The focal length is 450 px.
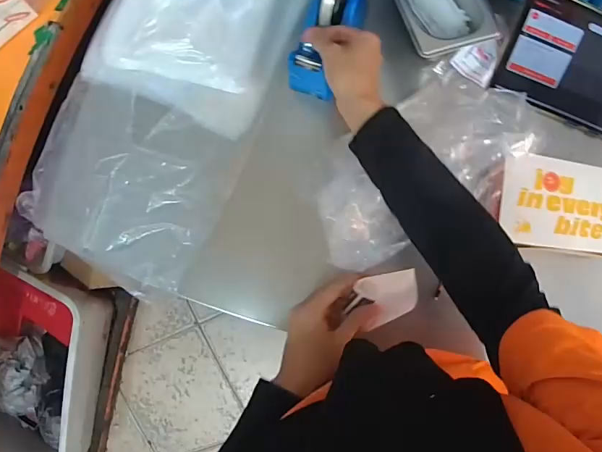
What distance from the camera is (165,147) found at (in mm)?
555

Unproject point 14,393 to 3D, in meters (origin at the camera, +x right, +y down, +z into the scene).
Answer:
(-0.920, 0.570, 1.140)

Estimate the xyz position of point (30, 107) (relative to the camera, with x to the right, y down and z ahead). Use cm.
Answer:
(-46.6, -17.8, 63.8)

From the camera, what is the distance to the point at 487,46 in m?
0.502

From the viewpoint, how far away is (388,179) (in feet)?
1.349

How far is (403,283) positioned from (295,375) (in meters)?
0.149

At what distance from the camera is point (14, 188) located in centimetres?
66.6

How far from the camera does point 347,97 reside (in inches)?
16.39

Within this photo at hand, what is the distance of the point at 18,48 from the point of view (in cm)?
63.4

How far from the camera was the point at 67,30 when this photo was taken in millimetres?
635

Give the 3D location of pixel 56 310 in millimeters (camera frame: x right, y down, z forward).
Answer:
(-752, 283, 1207)

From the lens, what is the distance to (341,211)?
1.665 feet

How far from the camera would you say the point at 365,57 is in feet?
1.369
